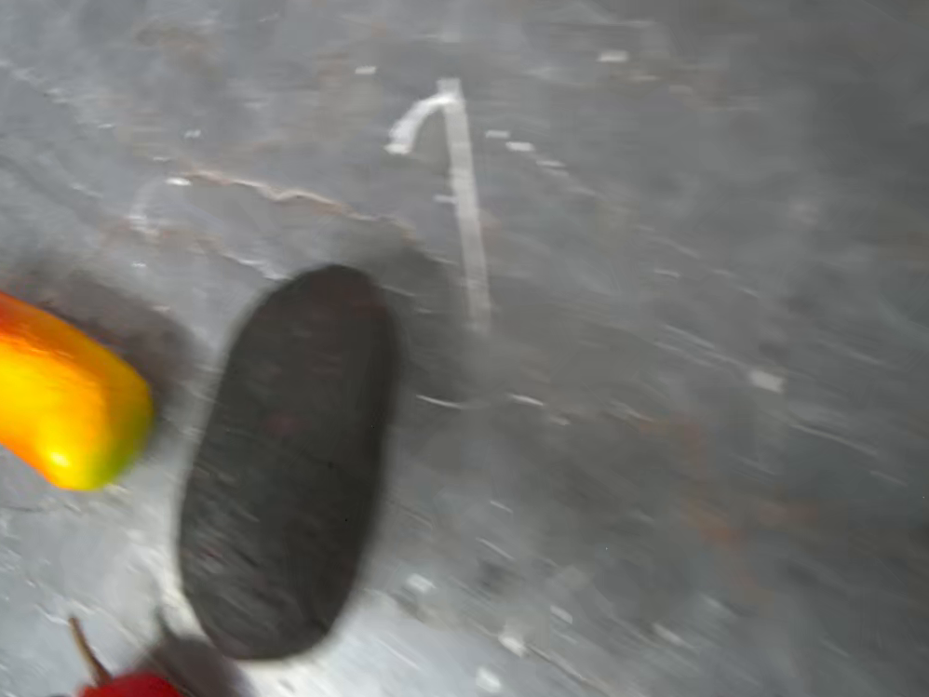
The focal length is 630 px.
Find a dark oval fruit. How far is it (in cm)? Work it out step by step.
Location: (285, 478)
Endpoints: (202, 438), (379, 486)
Apparent span = √((379 − 202)² + (486 − 438)²) = 183 px
Actual span ≈ 4.2 cm
Distance from the camera = focal length × actual span ÷ apparent span = 630 × 4.2 ÷ 183 = 14.5 cm
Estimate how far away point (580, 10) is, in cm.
17.6
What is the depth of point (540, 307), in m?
0.17
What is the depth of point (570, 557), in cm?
16.9
